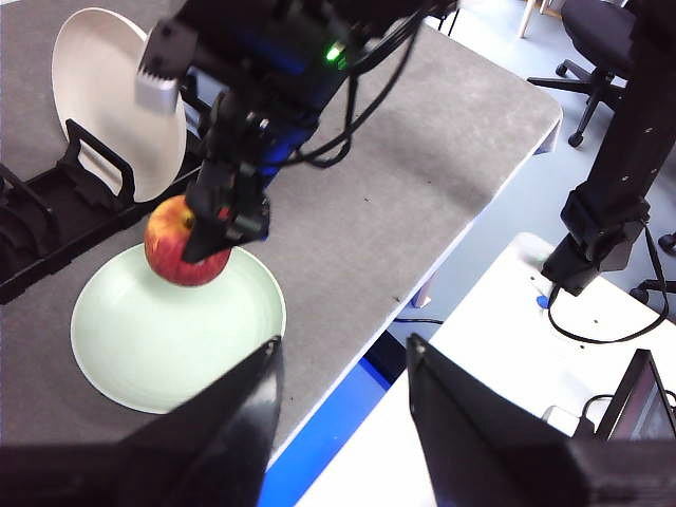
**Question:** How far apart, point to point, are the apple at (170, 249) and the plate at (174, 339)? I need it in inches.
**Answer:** 5.0 in

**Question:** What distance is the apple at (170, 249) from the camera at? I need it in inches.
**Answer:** 15.7 in

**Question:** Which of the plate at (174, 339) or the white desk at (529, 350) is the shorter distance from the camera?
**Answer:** the plate

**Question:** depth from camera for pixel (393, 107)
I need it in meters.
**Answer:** 0.805 m

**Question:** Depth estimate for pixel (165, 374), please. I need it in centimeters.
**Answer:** 46.3 cm

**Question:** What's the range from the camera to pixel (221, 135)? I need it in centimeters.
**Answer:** 32.8 cm

